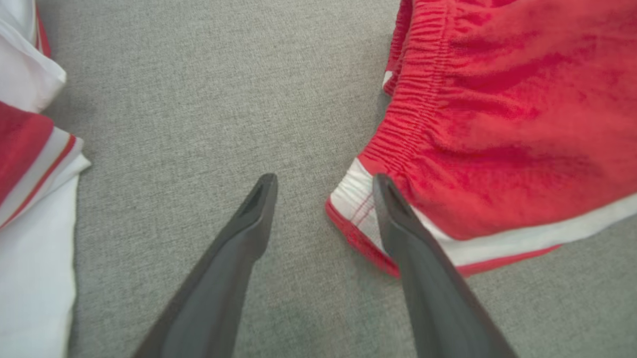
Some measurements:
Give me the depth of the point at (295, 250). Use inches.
4.9
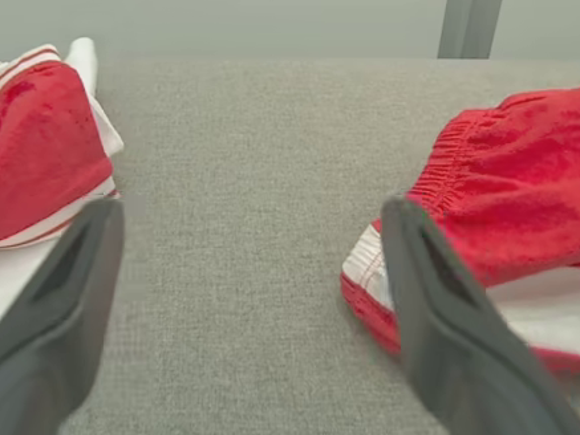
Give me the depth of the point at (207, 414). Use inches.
9.6
